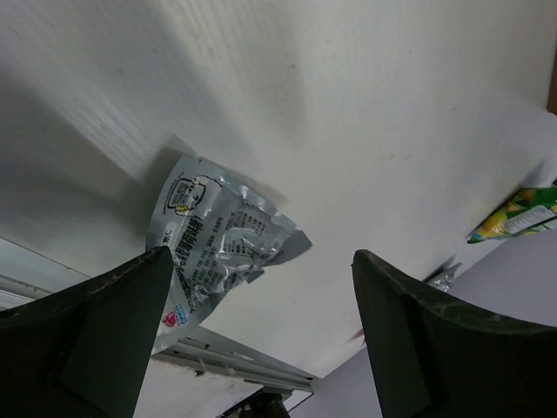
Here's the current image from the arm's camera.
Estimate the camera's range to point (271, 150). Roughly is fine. 17 centimetres.
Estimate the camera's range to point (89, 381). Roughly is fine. 8 centimetres.
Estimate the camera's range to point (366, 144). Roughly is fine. 21 centimetres.
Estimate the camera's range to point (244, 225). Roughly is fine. 17 centimetres.
